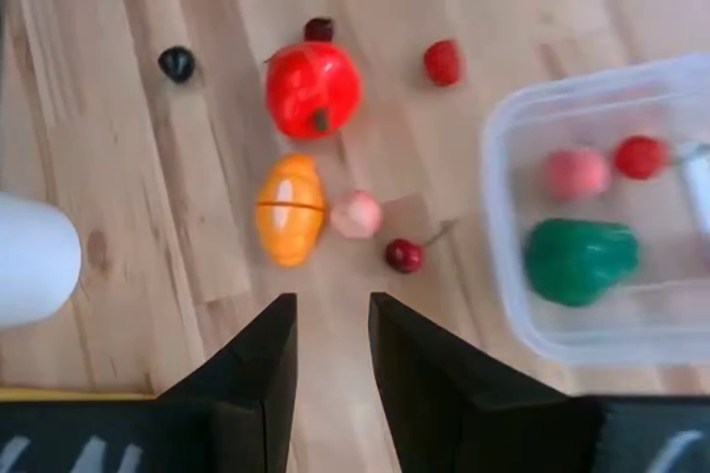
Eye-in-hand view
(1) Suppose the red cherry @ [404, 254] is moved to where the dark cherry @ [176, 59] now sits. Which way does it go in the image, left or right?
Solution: left
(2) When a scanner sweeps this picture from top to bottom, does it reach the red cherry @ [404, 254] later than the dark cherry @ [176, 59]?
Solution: yes
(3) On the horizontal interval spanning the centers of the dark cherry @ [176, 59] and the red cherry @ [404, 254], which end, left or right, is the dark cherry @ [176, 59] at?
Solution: left
